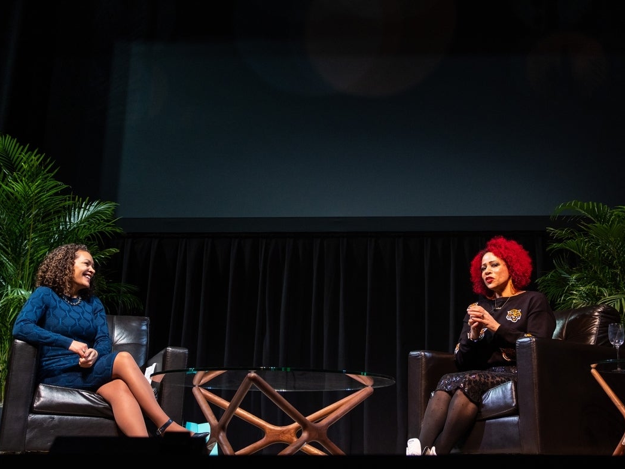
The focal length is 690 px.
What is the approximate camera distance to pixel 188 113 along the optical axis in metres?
5.58

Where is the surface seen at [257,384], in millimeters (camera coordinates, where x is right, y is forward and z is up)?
(-191, 2387, -521)

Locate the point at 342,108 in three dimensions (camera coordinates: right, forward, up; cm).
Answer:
(24, 545, 100)

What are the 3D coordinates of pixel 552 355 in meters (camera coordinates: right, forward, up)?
(0.99, 2.84, -0.50)

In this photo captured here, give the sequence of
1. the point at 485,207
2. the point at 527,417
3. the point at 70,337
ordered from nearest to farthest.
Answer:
1. the point at 527,417
2. the point at 70,337
3. the point at 485,207

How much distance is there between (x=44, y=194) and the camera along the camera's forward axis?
4.08 meters

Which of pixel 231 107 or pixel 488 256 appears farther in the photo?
pixel 231 107

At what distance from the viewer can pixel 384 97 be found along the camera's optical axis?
5467 millimetres

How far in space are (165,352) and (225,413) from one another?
3.80ft

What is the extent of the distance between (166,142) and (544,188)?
9.72ft

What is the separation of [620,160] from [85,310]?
3947mm

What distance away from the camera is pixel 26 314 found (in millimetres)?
3144

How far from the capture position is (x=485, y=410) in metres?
2.96

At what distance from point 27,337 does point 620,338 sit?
2557mm

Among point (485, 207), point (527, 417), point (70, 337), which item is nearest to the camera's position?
point (527, 417)

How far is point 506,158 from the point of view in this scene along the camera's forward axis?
5.25m

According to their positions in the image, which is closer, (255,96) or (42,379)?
(42,379)

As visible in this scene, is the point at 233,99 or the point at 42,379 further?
the point at 233,99

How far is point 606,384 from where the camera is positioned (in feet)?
9.41

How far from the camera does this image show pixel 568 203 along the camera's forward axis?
4299 mm

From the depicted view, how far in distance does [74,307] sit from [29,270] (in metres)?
0.78

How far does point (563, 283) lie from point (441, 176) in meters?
1.23

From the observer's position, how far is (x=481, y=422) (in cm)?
298
